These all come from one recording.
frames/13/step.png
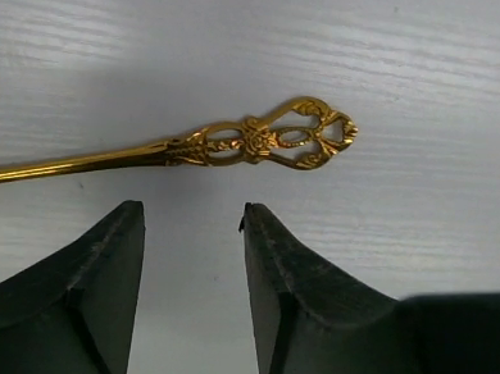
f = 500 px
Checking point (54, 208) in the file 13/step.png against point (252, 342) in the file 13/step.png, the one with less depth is point (54, 208) in the file 13/step.png.
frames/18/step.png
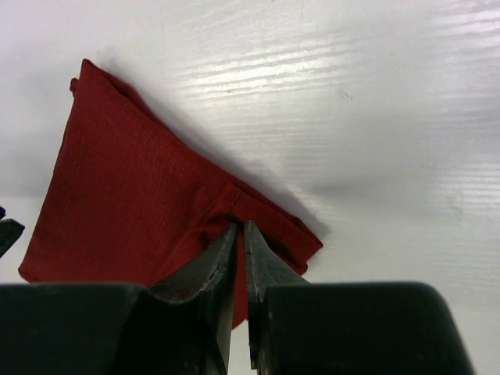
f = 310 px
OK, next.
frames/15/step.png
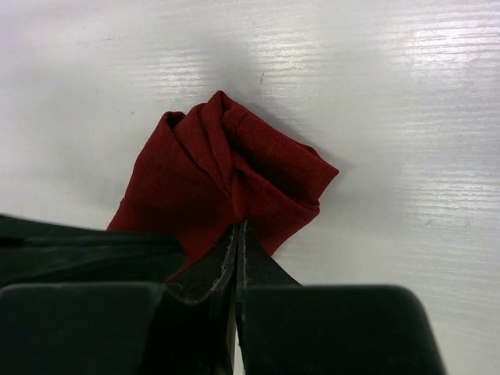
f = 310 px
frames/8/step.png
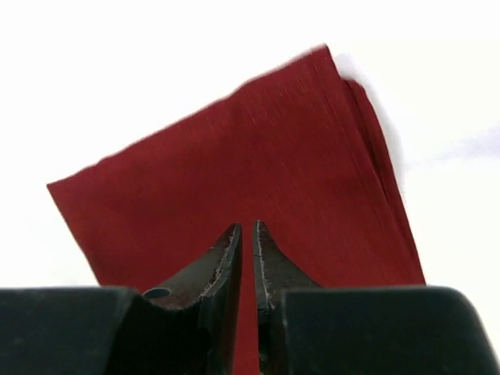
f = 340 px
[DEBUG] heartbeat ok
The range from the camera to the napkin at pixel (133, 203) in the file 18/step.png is 0.217 m.
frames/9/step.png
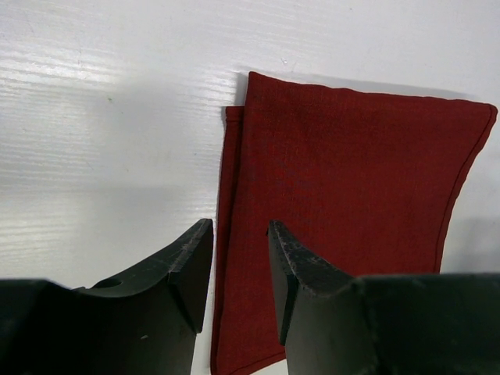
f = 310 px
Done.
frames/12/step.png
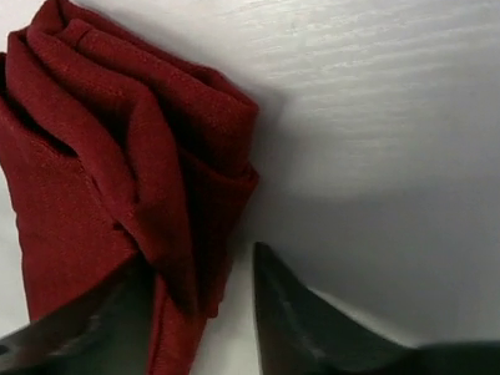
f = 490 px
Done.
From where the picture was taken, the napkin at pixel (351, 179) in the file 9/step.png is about 0.266 m away.
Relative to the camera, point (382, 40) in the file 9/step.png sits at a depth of 0.245 m.
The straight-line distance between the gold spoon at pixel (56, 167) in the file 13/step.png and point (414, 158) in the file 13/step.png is 0.124 m.
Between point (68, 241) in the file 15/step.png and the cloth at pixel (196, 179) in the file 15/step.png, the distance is 0.068 m.
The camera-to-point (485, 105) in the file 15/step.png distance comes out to 0.133 m.
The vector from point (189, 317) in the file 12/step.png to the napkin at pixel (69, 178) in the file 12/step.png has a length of 0.057 m.
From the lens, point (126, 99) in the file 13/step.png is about 0.158 m away.
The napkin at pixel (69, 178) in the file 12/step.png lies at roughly 0.149 m from the camera.
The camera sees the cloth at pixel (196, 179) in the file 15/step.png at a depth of 0.169 m.
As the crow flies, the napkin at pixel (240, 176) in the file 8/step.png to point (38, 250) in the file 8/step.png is 0.239 m.
